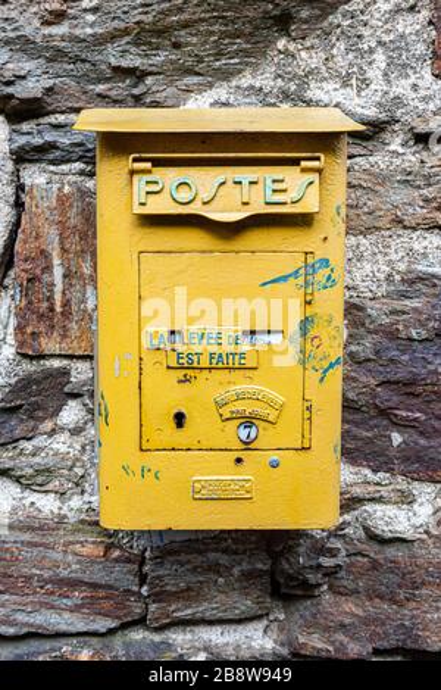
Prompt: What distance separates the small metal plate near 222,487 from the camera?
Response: about 1.18 m

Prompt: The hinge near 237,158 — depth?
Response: about 1.15 m

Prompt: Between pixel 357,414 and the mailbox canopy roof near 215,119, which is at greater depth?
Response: pixel 357,414

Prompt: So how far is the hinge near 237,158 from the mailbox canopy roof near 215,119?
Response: about 0.05 m

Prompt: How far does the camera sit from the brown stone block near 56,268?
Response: about 1.33 m

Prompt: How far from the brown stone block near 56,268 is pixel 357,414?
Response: about 0.40 m

